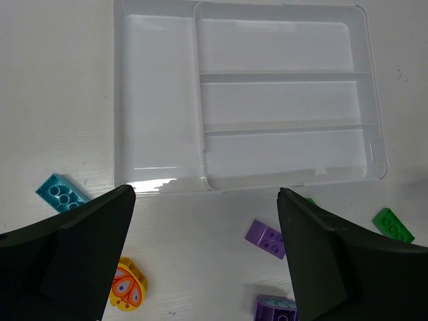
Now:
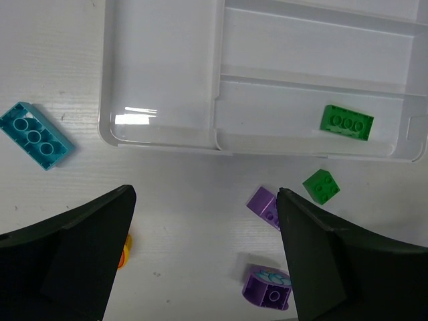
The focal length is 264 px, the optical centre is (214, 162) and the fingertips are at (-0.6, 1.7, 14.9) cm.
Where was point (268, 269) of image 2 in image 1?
[275, 297]
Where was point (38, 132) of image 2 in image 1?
[67, 195]
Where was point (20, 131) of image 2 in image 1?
[53, 196]
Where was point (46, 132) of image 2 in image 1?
[73, 194]
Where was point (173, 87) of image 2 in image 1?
[169, 147]
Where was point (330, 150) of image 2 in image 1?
[309, 180]
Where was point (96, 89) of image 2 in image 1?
[110, 157]
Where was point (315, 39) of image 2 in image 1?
[277, 95]
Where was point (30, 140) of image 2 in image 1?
[61, 202]
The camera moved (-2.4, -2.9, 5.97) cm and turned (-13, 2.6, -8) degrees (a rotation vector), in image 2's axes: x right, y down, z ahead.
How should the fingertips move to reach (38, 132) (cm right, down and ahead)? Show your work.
In image 1: (67, 195)
Lens distortion: small
Corrected for the turn = (67, 195) rotated by (13, -2.6, 8) degrees = (51, 113)
Parallax in y = 113 - 132 = -19 px
Pixels from centre = 113 - 162 = -49 px
Depth = (focal length · move down - pixels from centre · move ahead) / parallax = (264 · (-2.9) - (-49) · 5.97) / (-19) = (-765.6 - (-292.53)) / (-19) = -473.07 / (-19) = 24.9 cm
Right of the camera ≈ -16.8 cm
Down from the camera ≈ -2.9 cm
Offset = (right, down, depth) - fingertips = (-16.8, -2.9, 24.9) - (-0.6, 1.7, 14.9) = (-16.2, -4.6, 10.0) cm
Between the fingers? no
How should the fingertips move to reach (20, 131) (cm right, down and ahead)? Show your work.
In image 1: (53, 196)
Lens distortion: small
Corrected for the turn = (53, 196) rotated by (13, -2.6, 8) degrees = (36, 112)
Parallax in y = 112 - 131 = -19 px
Pixels from centre = 112 - 162 = -50 px
Depth = (focal length · move down - pixels from centre · move ahead) / parallax = (264 · (-2.9) - (-50) · 5.97) / (-19) = (-765.6 - (-298.5)) / (-19) = -467.1 / (-19) = 24.6 cm
Right of the camera ≈ -18.3 cm
Down from the camera ≈ -3.0 cm
Offset = (right, down, depth) - fingertips = (-18.3, -3.0, 24.6) - (-0.6, 1.7, 14.9) = (-17.7, -4.7, 9.7) cm
Between the fingers? no
